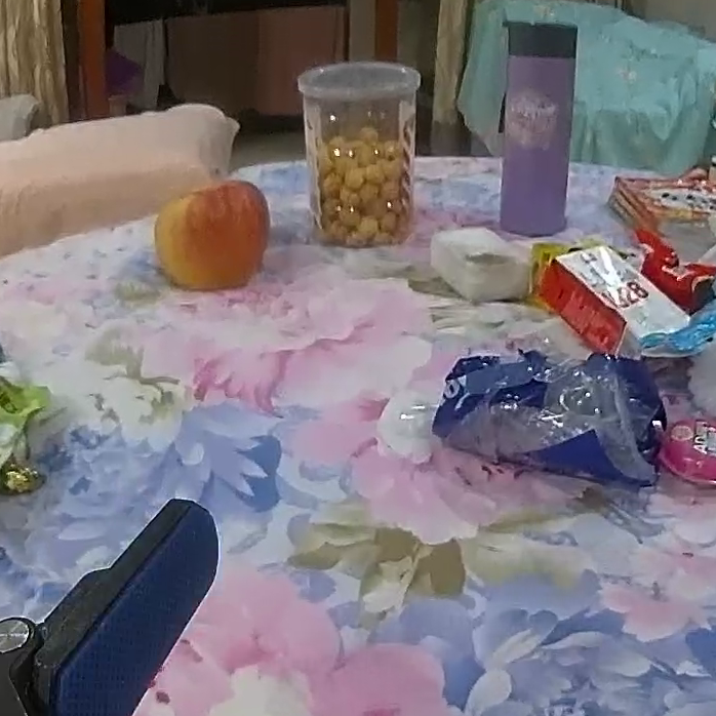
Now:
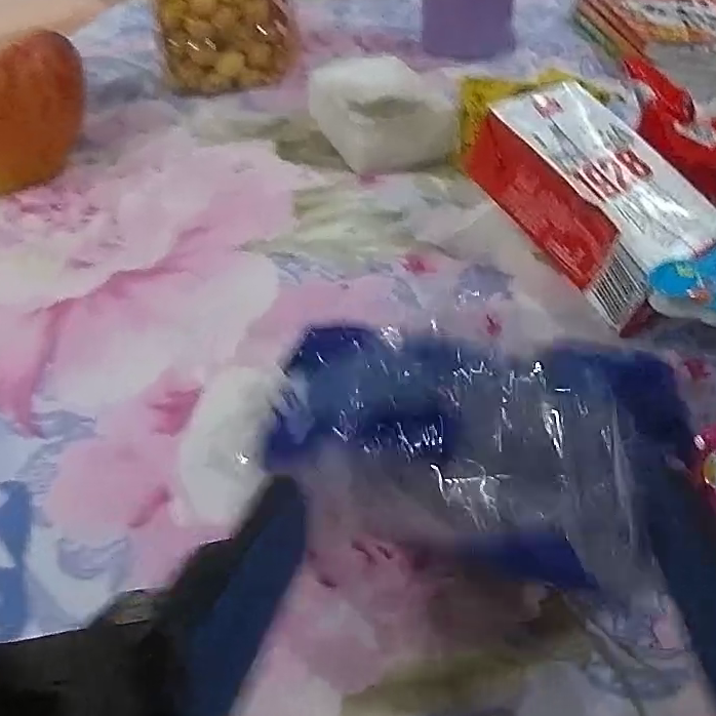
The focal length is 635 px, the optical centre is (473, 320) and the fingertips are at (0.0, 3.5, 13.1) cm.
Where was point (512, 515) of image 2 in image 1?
[571, 431]
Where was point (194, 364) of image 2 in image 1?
[381, 388]
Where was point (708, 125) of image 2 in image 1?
[685, 267]
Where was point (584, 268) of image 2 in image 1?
[608, 347]
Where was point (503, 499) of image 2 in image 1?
[567, 423]
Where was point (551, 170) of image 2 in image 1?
[590, 292]
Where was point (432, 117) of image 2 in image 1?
[516, 267]
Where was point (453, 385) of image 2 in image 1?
[543, 374]
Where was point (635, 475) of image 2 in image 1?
[630, 413]
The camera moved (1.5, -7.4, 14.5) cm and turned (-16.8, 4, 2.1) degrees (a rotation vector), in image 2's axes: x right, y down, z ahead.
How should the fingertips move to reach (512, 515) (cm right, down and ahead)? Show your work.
In image 1: (571, 431)
Lens distortion: small
With the camera's turn undone = (571, 431) rotated by (16.8, -4, -2.1) degrees = (526, 240)
Shift in y = 240 - 515 = -275 px
Pixels from centre = 240 - 320 = -80 px
Depth = (focal length * move down - pixels from centre * move ahead) / shift = (635 * (-7.4) - (-80) * 14.5) / (-275) = (-4699 - (-1160)) / (-275) = -3539 / (-275) = 12.9 cm
Right of the camera = (x - centre x) * depth / focal length = (512 - 473) * 12.9 / 635 = 0.8 cm
Down from the camera = (y - centre y) * depth / focal length = (515 - 320) * 12.9 / 635 = 4.0 cm
Offset = (right, down, depth) - fingertips = (0.8, 4.0, 12.9) - (0.0, 3.5, 13.1) = (0.8, 0.5, -0.2) cm
Between the fingers? yes
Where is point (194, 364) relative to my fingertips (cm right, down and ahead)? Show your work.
In image 1: (381, 388)
Lens distortion: large, but it has little effect on this depth
With the camera's turn undone = (381, 388) rotated by (16.8, -4, -2.1) degrees = (333, 204)
Shift in y = 204 - 364 = -160 px
Pixels from centre = 204 - 320 = -116 px
Depth = (focal length * move down - pixels from centre * move ahead) / shift = (635 * (-7.4) - (-116) * 14.5) / (-160) = (-4699 - (-1682)) / (-160) = -3017 / (-160) = 18.9 cm
Right of the camera: about -8.9 cm
Down from the camera: about 1.4 cm
Offset = (right, down, depth) - fingertips = (-8.9, 1.4, 18.9) - (0.0, 3.5, 13.1) = (-8.9, -2.1, 5.8) cm
Between the fingers? no
